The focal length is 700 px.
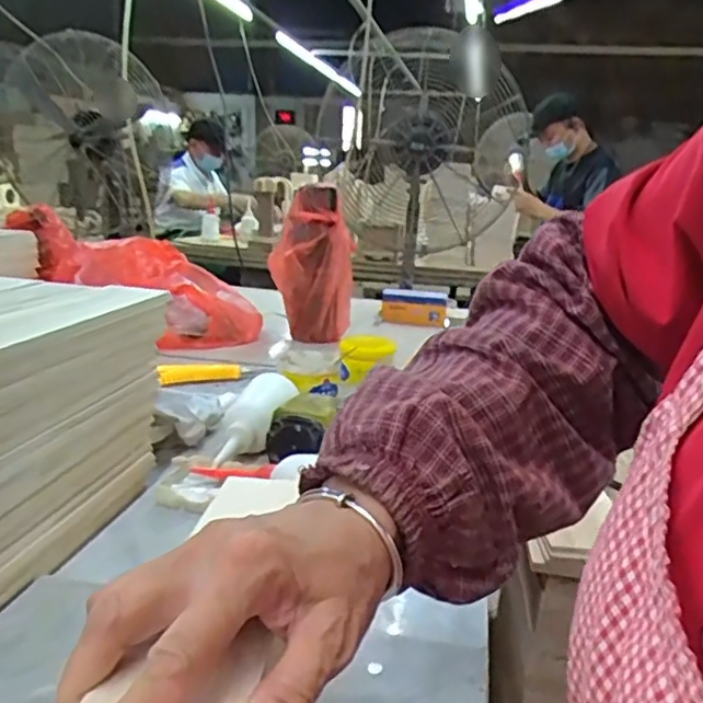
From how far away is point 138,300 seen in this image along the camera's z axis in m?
0.572

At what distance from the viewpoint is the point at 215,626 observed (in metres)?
0.231

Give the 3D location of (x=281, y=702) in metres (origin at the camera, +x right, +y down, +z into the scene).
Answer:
(-0.023, 0.115, 0.230)

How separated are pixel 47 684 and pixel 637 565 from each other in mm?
330

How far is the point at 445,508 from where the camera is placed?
0.982 ft

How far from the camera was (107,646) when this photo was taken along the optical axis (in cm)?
24.1

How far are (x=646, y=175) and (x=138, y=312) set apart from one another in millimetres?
390

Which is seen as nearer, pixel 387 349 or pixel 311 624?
pixel 311 624

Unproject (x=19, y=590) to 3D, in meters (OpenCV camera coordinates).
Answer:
(-0.217, 0.156, 0.458)

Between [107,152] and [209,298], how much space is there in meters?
1.139

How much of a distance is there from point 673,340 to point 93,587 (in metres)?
0.394

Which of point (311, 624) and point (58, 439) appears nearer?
point (311, 624)

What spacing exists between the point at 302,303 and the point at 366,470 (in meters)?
0.871

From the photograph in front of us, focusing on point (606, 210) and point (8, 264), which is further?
point (8, 264)

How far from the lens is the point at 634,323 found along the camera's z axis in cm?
31.4

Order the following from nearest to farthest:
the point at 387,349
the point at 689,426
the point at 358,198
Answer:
the point at 689,426, the point at 387,349, the point at 358,198

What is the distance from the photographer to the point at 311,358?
87.0cm

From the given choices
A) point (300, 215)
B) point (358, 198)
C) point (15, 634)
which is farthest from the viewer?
point (358, 198)

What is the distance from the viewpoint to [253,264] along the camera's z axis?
7.518ft

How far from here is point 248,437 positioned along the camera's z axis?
0.671m

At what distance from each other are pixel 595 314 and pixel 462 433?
9.3 cm

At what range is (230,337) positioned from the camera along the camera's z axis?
1.143m

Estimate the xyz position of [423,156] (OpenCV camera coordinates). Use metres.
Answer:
(0.182, -0.495, 1.777)
